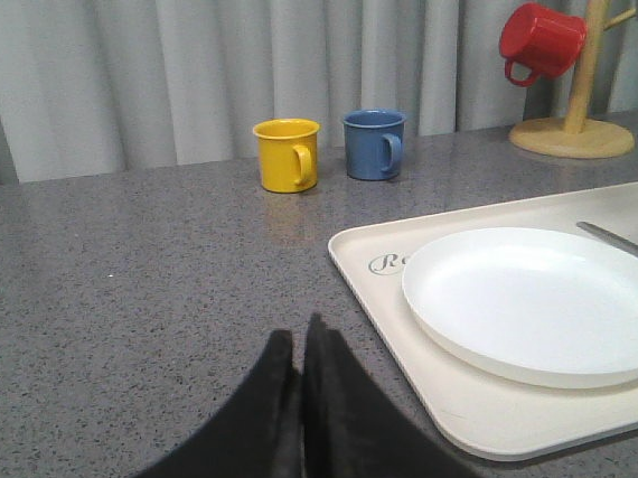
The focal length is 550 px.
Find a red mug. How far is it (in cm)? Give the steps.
Location: (543, 38)
Edge pixels: (502, 36), (574, 60)
Span in pixels = √((574 − 502)² + (60 − 36)²) = 76 px
Physical span ≈ 9.2 cm
Depth = focal length × physical span ÷ span in pixels = 550 × 9.2 ÷ 76 = 66.6 cm
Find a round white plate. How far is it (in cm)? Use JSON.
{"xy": [537, 307], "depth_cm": 40.2}
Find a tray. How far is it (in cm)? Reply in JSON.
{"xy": [493, 416], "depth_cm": 31.2}
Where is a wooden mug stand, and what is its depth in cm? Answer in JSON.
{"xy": [578, 137], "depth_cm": 72.6}
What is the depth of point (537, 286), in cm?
42.6
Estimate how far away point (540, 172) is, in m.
0.66
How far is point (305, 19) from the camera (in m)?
0.70
